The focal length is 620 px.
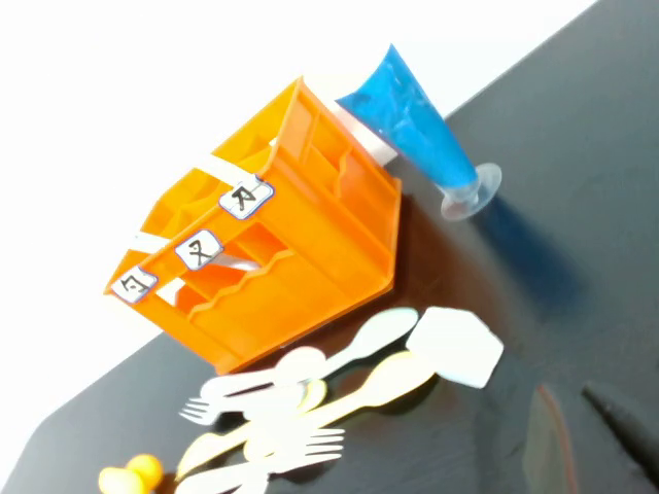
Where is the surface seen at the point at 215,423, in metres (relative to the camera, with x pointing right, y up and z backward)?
(-0.073, -0.119, -0.435)

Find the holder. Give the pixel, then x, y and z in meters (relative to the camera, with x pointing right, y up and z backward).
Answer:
[289, 258], at (-0.018, -0.003, -0.367)

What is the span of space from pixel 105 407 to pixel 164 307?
9.28 inches

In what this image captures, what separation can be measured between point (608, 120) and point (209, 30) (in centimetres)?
31.0

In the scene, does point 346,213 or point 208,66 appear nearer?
point 346,213

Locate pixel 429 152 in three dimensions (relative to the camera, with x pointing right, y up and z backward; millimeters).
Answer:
(63, 58, -355)

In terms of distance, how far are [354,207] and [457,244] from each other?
0.216ft

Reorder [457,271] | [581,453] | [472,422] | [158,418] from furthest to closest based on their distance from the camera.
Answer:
[158,418] > [457,271] > [581,453] > [472,422]

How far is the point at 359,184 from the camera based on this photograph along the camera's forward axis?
15.76 inches

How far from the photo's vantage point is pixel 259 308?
404mm

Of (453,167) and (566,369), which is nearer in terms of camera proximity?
(566,369)

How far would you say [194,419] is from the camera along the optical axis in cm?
46.2

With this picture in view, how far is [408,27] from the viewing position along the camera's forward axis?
1.526 ft

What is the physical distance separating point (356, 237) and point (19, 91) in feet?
1.300

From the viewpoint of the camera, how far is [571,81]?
38.7 cm

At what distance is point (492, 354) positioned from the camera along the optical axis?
29.1 centimetres

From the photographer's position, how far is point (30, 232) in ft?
2.249

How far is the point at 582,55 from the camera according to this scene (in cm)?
39.7
